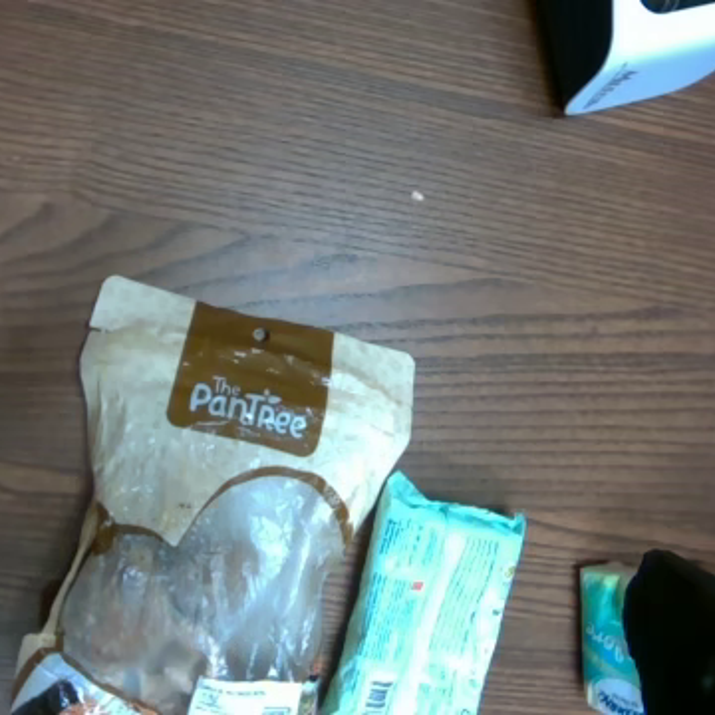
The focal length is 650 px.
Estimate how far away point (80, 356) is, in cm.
30.0
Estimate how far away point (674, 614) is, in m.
0.08
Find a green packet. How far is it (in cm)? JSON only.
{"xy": [426, 624], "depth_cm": 30.9}
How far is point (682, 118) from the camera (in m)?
0.36
